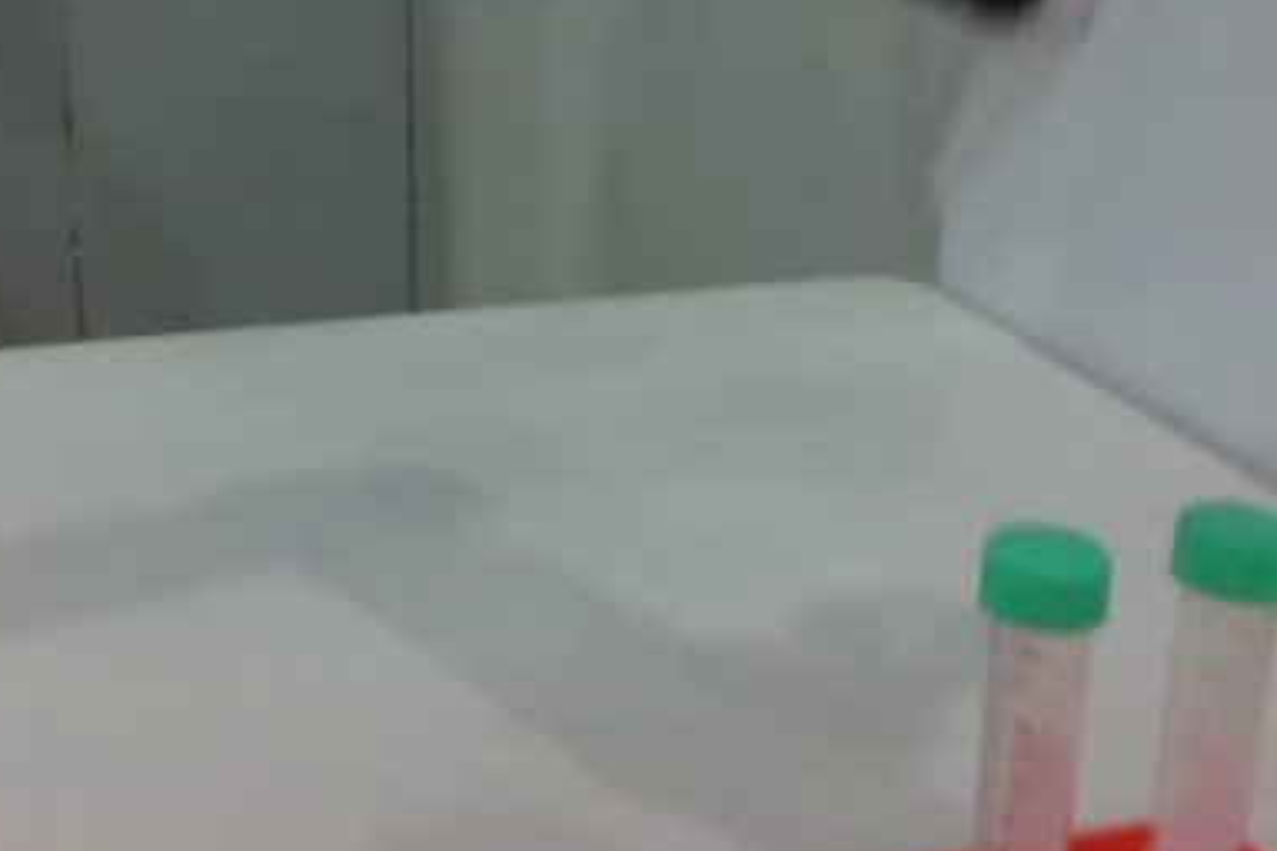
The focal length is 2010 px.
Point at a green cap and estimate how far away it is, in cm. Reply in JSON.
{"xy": [1049, 576], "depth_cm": 36.4}
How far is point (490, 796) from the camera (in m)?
0.53
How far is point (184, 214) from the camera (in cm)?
168.3
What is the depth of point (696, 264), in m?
1.20
